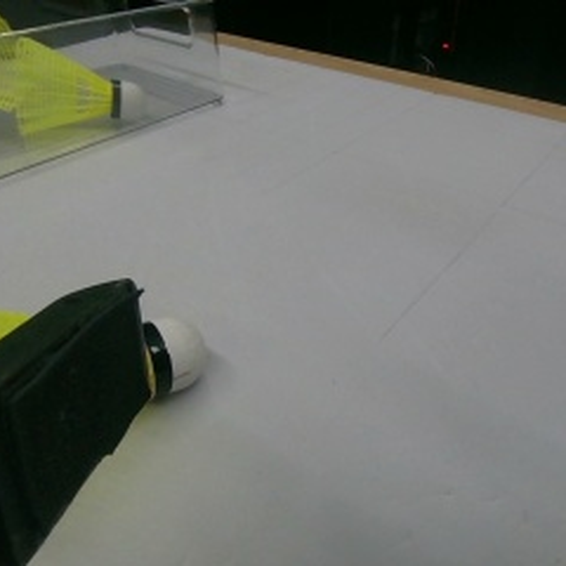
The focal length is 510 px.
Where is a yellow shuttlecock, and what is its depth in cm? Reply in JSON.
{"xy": [67, 95], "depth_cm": 31.3}
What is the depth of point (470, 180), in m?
0.319
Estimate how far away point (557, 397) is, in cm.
18.7
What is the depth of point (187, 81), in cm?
38.0
